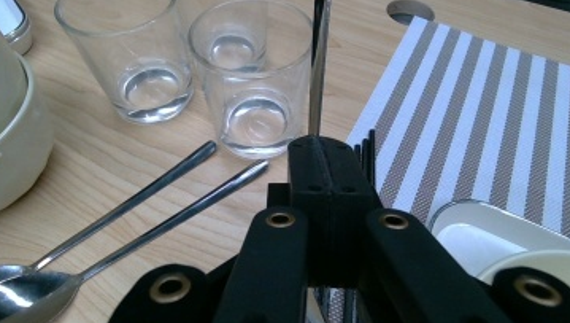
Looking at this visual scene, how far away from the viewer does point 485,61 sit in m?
0.314

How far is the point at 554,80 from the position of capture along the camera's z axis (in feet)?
0.987

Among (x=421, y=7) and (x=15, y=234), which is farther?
(x=421, y=7)

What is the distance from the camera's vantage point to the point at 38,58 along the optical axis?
1.008 ft

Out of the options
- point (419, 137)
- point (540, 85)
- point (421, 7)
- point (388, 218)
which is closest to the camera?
point (388, 218)

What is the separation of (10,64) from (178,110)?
107 mm

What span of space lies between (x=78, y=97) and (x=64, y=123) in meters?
0.027

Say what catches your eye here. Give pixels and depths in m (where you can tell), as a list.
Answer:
- thin chopstick (321, 45)
- striped mat (510, 107): 0.281 m

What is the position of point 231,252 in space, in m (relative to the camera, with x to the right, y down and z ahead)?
(-0.033, 0.055, 0.211)

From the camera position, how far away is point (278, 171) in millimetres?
244

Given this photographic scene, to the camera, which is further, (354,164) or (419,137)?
(419,137)

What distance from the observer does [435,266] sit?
6.1 cm

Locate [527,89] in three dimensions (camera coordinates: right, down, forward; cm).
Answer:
(21.0, -6.2, 29.3)

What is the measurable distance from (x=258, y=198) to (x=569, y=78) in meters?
0.297

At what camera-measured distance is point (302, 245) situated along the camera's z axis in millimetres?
66

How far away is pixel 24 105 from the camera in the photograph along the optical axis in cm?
18.9

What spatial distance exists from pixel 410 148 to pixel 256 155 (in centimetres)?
11.4

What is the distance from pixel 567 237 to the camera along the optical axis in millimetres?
218
